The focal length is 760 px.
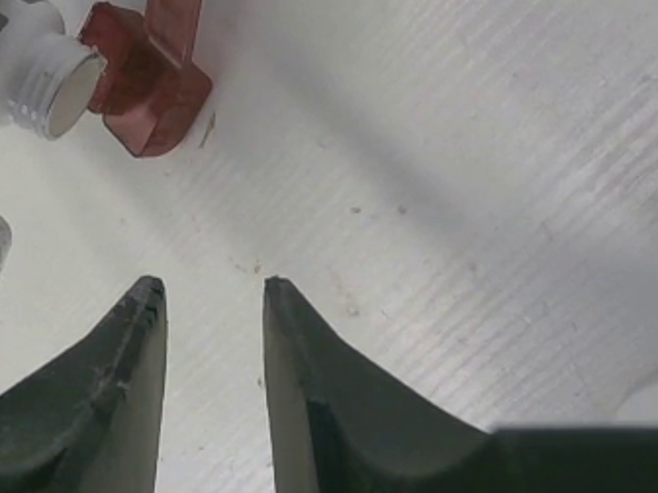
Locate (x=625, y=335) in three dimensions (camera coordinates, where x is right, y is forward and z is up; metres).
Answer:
(0.081, 0.225, -0.024)

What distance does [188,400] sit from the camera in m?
0.310

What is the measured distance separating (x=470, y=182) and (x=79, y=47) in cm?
13.7

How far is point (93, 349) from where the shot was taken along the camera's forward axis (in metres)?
0.102

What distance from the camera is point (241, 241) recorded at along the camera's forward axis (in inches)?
11.39

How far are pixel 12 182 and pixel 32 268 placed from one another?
1.73 inches

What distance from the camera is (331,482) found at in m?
0.065

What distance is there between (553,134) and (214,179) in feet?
0.415

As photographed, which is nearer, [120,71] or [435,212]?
[435,212]

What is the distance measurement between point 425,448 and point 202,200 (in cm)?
23.4

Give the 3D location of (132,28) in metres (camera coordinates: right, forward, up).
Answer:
(-0.075, 0.280, 0.083)

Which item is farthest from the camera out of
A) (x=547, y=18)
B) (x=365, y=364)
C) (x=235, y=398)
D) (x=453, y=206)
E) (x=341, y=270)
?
(x=235, y=398)

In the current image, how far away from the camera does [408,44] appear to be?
248 millimetres

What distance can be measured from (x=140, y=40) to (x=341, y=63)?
0.262 ft

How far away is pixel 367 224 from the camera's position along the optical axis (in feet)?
0.859

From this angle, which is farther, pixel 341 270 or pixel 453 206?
pixel 341 270

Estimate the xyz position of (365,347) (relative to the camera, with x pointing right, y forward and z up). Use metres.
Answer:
(0.012, 0.267, -0.034)

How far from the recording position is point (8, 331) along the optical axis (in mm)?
369

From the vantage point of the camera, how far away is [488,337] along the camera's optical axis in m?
0.245

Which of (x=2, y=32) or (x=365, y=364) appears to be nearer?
(x=365, y=364)

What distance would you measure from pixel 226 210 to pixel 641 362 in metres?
0.149

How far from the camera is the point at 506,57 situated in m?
0.233

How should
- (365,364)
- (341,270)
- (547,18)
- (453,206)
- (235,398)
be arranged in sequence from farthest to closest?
(235,398) → (341,270) → (453,206) → (547,18) → (365,364)
